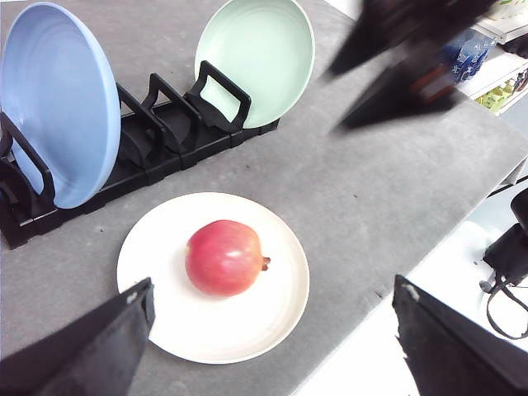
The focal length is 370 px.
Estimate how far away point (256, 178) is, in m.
0.540
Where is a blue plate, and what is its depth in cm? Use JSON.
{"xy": [59, 96], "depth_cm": 41.3}
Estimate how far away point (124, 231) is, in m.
0.433
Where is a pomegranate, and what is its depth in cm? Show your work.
Location: (224, 260)
Opposite edges: (189, 276), (259, 241)
Size in pixels = √((259 − 189)² + (276 − 241)²) = 78 px
Real size ≈ 7.9 cm
Distance = focal length × real size ÷ size in pixels = 370 × 7.9 ÷ 78 = 37.5 cm
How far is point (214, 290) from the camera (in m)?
0.368
